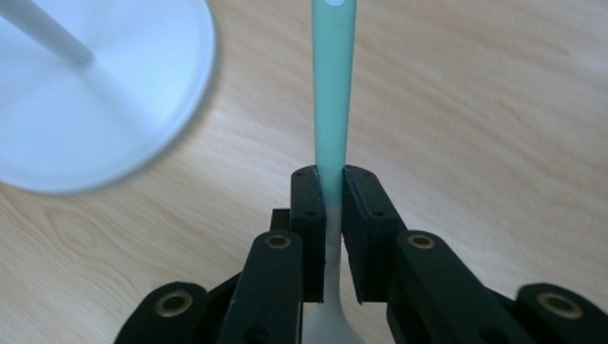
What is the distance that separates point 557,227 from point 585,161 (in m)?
0.05

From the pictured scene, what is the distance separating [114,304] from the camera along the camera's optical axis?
200 mm

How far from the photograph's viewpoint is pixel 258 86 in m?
0.23

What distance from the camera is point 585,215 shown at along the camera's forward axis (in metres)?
0.19

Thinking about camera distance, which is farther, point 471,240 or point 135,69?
point 135,69

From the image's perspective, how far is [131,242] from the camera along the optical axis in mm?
209

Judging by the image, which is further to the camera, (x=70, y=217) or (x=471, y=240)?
(x=70, y=217)

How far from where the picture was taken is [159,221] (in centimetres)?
21.1

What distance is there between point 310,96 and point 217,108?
0.07m

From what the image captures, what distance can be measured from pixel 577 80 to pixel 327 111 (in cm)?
22.3

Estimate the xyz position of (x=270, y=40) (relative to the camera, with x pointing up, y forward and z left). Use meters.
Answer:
(0.101, 0.240, 0.026)

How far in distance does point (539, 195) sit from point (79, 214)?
0.31 m

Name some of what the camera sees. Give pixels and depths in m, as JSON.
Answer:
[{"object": "utensil", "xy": [333, 86], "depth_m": 0.083}]

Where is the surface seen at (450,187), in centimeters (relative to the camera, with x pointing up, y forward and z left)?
(-1.0, 20.0, -9.5)

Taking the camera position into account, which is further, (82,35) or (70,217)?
(82,35)

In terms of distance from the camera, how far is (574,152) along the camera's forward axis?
19.9 centimetres

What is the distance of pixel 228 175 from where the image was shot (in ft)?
0.71

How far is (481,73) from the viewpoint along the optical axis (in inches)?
8.60
